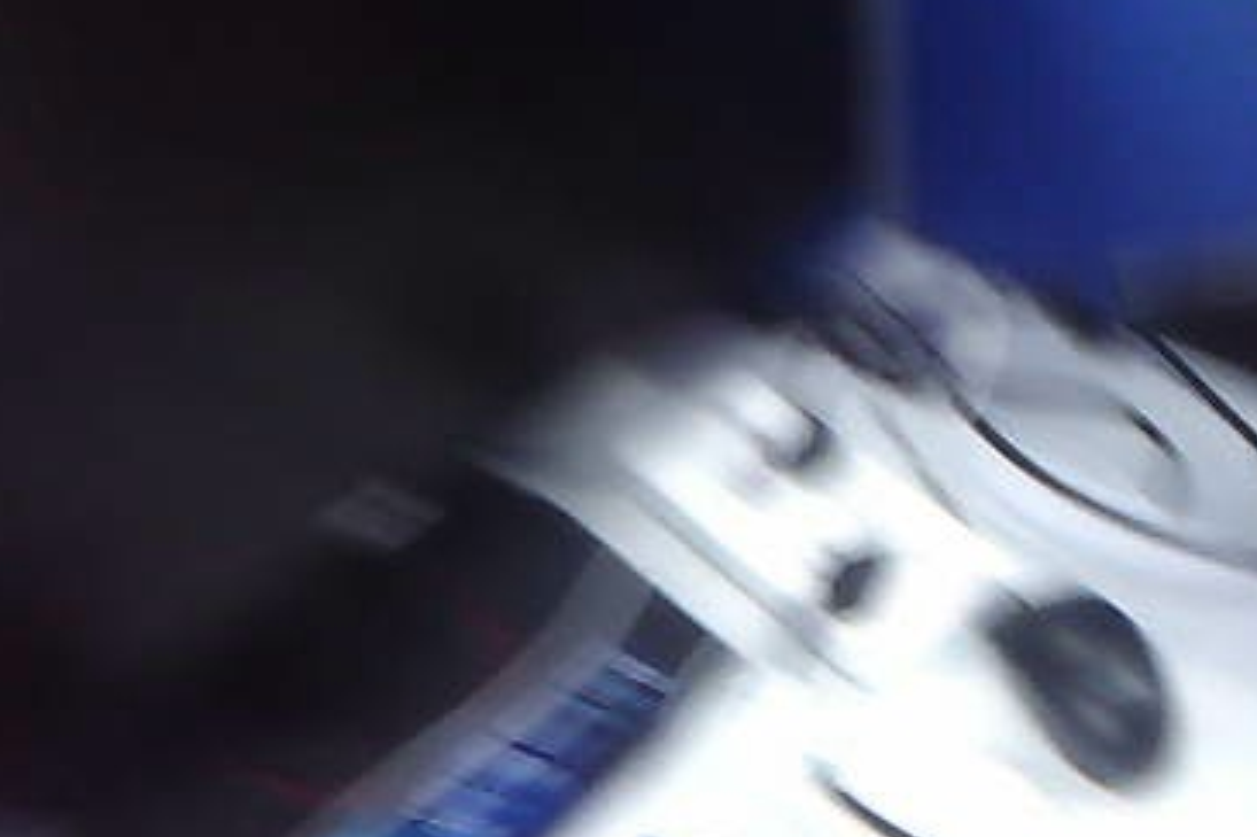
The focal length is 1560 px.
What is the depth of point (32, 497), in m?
0.482
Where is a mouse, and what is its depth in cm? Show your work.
Position in the image: (1083, 663)
Opposite edges: (1040, 605), (1149, 768)
Size in pixels = √((1149 - 1040)² + (768 - 605)²) = 196 px
Real size ≈ 8.7 cm
Distance = focal length · real size / size in pixels = 1560 · 8.7 / 196 = 69.2 cm
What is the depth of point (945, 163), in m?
1.032
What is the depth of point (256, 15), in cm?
48.4
